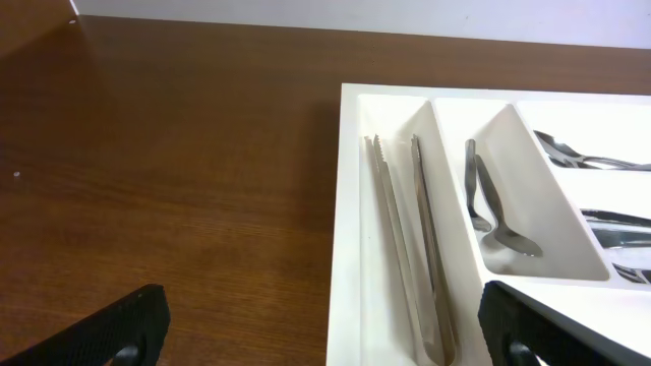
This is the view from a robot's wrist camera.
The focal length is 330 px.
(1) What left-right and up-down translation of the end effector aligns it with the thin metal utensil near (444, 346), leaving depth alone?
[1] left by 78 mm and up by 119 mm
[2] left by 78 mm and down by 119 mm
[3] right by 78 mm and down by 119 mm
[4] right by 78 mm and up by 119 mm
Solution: 3
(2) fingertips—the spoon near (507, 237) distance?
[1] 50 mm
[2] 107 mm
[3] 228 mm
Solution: 3
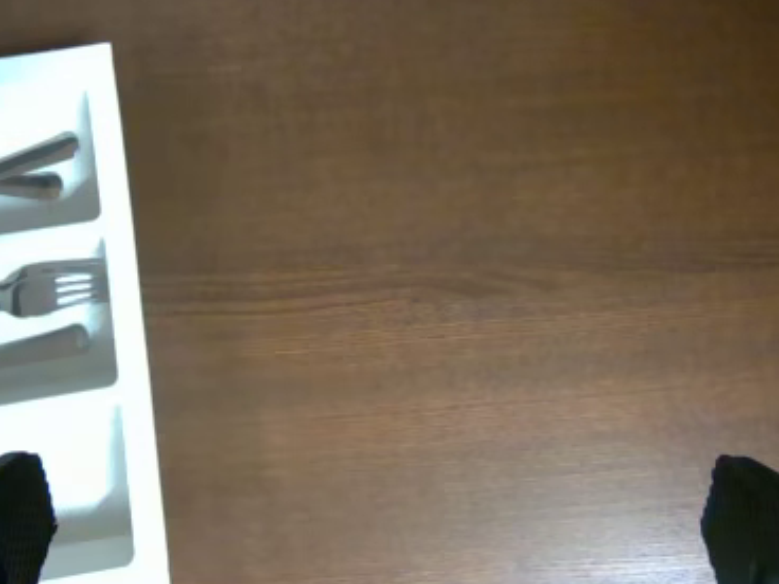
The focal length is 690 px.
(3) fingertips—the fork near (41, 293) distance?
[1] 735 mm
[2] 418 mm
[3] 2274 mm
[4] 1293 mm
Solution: 2
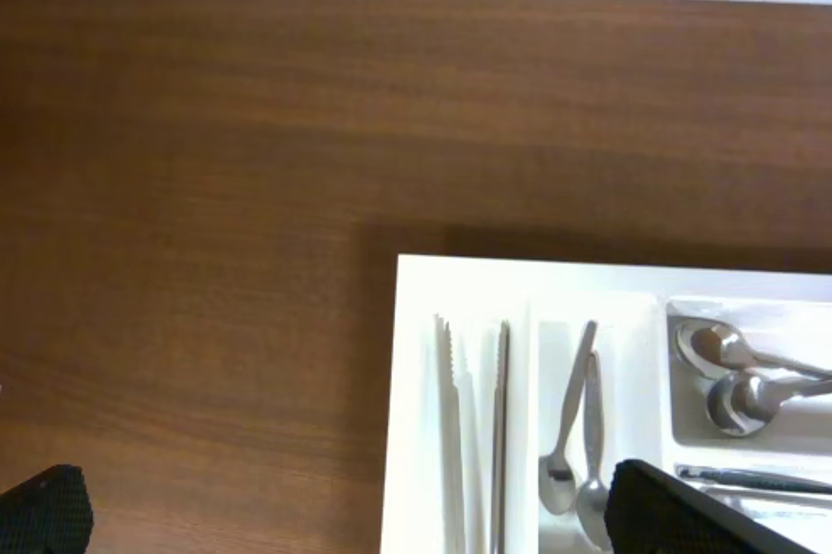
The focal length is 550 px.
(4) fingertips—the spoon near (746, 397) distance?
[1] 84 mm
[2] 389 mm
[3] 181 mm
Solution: 2
